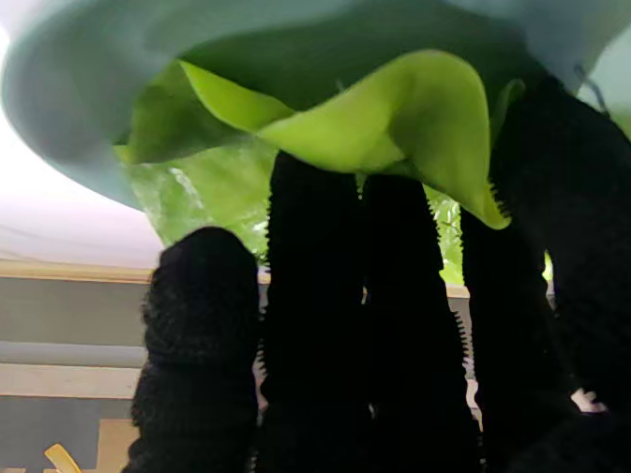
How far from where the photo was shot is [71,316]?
1.684 ft

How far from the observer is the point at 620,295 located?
0.057 meters

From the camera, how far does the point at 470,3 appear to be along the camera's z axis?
69 mm

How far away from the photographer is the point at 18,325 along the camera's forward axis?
0.516 meters

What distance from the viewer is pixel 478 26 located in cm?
7.3

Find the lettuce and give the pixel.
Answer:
(383,114)

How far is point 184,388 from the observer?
0.094 meters

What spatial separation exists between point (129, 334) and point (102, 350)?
0.027 meters

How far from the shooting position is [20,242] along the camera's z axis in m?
0.399

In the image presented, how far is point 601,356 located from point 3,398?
55.8 centimetres

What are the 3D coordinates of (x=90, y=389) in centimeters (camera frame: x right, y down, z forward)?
(-19.9, 13.9, 49.8)

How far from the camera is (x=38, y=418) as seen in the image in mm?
497

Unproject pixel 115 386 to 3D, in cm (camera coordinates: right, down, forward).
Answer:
(-17.7, 13.7, 49.6)

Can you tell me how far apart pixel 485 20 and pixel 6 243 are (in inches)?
16.27
